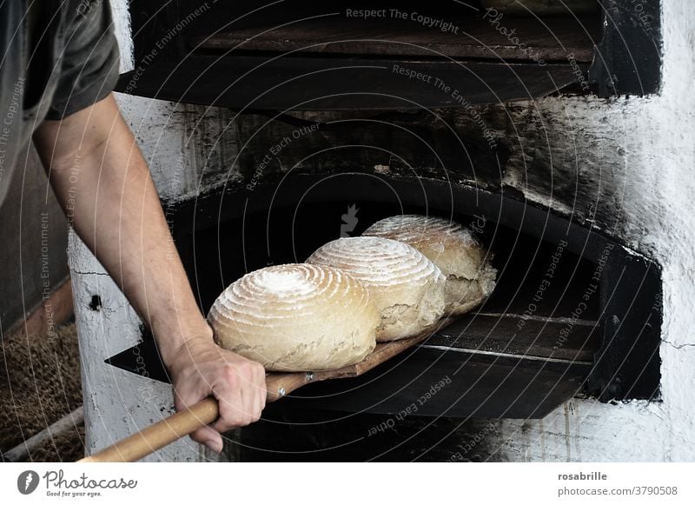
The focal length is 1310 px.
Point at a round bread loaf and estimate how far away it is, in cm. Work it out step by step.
Position in the image: (296, 318)
Endpoints: (209, 315), (378, 322)
Size in the image = √((378 − 209)² + (322 − 315)²) = 169 px
Physical size ≈ 23.0 cm
Distance = focal length × physical size ÷ size in the image = 1310 × 23.0 ÷ 169 = 178.3 cm
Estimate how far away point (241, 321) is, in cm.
178.6
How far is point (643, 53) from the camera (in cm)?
181.7
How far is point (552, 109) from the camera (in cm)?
192.7
